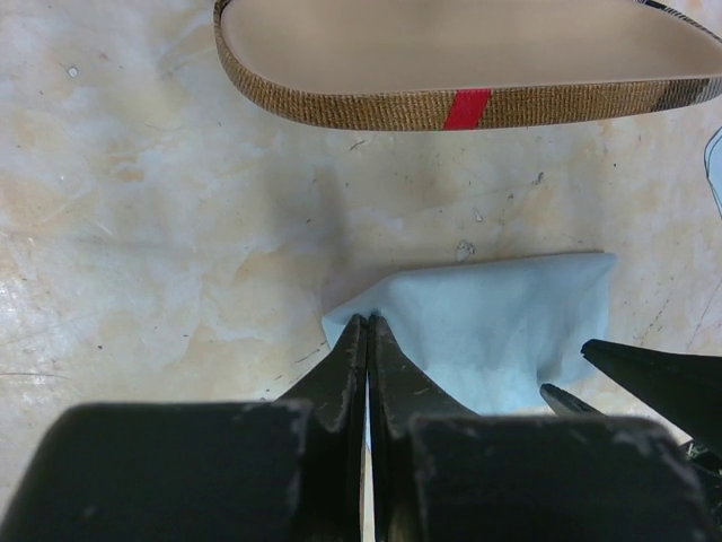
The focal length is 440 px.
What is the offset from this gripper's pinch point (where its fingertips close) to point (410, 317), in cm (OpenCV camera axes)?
(1.6, -0.1, 2.6)

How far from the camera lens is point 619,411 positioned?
245mm

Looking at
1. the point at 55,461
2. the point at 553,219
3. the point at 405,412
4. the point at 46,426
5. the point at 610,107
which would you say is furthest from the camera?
the point at 553,219

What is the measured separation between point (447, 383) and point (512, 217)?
7.6cm

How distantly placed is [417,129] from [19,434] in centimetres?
15.4

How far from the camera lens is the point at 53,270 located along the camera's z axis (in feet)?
0.425

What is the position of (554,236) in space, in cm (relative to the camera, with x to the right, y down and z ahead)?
(8.2, -1.5, 19.3)

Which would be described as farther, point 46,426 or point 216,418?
point 46,426

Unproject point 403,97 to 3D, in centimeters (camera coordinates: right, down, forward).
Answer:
(0.8, -3.8, 9.6)

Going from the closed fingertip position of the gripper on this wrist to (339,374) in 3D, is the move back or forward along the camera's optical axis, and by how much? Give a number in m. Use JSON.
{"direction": "back", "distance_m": 0.055}

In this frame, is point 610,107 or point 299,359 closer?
point 610,107

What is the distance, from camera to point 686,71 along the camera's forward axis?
128mm

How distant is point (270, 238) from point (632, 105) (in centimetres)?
11.6

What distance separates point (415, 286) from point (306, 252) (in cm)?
4.5

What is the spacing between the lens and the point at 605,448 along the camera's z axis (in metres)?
0.032

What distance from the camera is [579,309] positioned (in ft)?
0.681

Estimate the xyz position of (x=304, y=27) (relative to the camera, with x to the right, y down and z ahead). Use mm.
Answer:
(-19, -75, 135)

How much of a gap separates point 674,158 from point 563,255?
0.241 ft

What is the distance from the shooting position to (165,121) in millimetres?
129

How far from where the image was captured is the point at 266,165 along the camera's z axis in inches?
5.61

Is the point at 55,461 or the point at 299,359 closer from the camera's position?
the point at 55,461

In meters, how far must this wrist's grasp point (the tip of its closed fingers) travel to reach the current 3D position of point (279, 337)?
0.035

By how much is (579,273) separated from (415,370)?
0.137 meters

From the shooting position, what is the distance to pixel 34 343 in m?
0.133

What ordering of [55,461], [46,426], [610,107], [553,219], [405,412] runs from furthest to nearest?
[553,219]
[46,426]
[610,107]
[405,412]
[55,461]

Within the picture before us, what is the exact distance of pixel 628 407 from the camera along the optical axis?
24.6 cm

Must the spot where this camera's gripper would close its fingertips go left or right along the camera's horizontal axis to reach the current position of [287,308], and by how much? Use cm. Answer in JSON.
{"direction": "left", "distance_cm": 3.0}
